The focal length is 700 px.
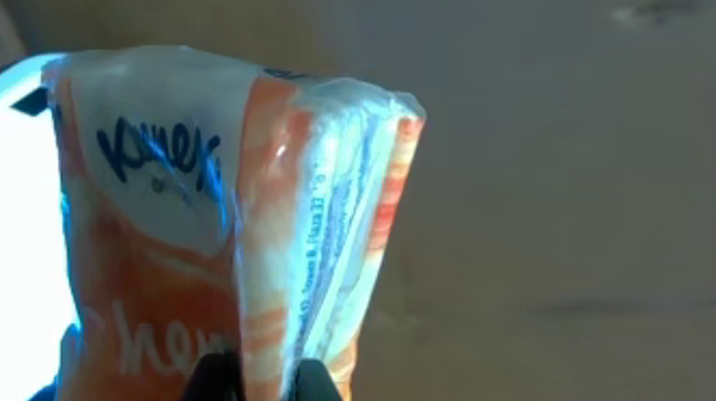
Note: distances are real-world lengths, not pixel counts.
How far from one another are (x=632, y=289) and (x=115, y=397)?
18.8cm

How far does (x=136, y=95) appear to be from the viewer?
0.093m

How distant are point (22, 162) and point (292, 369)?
0.121 meters

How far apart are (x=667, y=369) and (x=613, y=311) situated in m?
0.027

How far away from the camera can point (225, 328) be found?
0.320 feet

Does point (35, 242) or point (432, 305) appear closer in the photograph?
point (35, 242)

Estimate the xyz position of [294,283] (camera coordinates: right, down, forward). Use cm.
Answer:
(-0.8, 1.0, 8.5)

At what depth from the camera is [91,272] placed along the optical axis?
0.107 metres

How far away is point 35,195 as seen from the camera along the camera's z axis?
0.175 metres

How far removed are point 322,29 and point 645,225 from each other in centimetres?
12.2

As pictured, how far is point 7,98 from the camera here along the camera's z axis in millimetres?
166

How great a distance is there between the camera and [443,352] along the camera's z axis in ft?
0.948

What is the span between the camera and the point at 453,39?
22.6 centimetres

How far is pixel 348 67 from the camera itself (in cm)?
24.2

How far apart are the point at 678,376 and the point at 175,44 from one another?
0.214 m

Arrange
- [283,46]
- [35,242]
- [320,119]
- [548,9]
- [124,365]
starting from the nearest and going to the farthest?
[320,119] < [124,365] < [35,242] < [548,9] < [283,46]

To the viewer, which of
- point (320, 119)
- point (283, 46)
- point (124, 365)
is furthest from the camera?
point (283, 46)

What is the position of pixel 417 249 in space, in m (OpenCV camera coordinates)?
(0.021, 0.018, 0.269)

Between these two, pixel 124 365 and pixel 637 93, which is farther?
pixel 637 93

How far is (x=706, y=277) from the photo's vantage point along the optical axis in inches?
9.37

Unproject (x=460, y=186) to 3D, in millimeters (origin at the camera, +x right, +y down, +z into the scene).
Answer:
(35, -5, 250)
